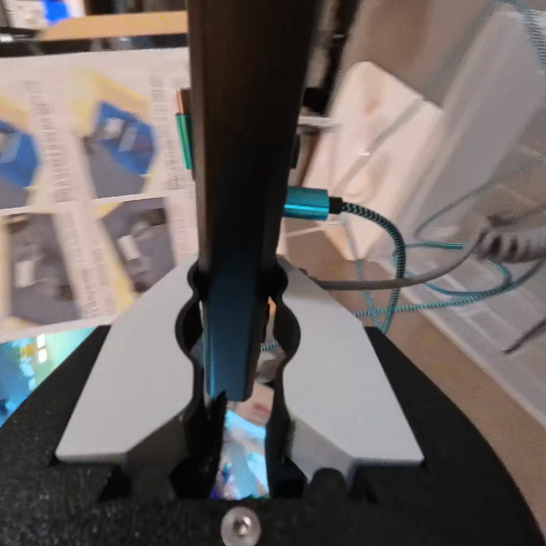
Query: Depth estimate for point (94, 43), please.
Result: approx. 33.4 centimetres
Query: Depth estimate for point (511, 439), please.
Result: approx. 39.4 centimetres
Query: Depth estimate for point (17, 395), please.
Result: approx. 408.8 centimetres
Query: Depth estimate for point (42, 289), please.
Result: approx. 35.4 centimetres
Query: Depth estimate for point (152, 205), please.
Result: approx. 37.4 centimetres
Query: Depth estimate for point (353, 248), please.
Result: approx. 53.3 centimetres
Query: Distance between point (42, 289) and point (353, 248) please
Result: approx. 42.0 centimetres
